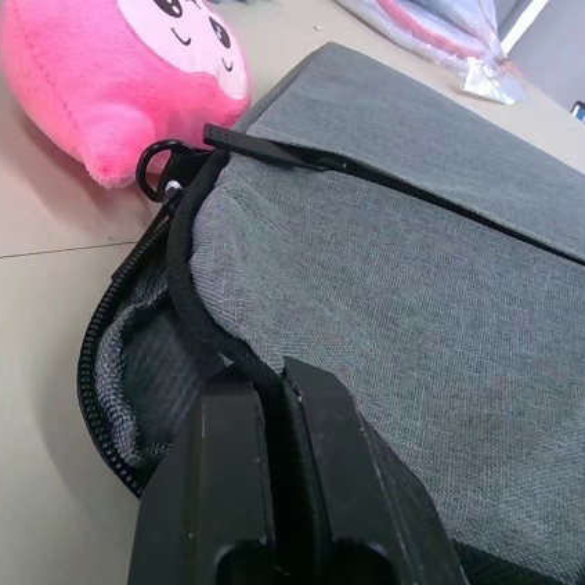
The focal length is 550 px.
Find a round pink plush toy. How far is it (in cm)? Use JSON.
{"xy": [115, 76], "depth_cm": 16.5}
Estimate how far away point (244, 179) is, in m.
0.143
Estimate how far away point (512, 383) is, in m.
0.118
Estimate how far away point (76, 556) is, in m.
0.098
